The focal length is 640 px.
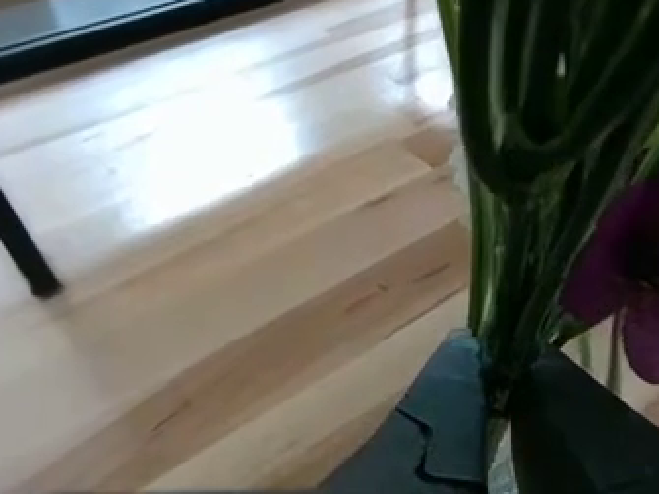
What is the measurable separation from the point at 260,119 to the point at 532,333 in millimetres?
377

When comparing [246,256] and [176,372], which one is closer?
[176,372]

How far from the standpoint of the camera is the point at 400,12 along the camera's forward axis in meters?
0.554

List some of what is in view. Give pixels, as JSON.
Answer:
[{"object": "purple flower", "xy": [654, 260]}]

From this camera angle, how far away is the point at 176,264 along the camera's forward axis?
352 millimetres

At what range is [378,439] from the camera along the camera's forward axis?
6.9 cm

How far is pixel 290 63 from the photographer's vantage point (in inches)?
19.66

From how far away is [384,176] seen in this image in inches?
15.34

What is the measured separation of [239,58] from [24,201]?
0.193 metres

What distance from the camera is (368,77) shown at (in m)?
0.476

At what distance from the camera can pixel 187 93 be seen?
18.93 inches

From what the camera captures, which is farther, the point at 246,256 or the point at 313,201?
the point at 313,201

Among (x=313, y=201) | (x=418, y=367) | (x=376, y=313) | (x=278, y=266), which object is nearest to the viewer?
(x=418, y=367)

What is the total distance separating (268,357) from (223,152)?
0.550 ft

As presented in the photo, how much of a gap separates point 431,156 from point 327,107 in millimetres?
91

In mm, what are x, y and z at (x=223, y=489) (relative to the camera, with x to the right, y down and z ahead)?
(-40, 95, 258)

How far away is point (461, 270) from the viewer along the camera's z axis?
32.7 centimetres

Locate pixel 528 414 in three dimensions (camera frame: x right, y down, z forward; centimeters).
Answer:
(2.8, 2.4, 8.6)
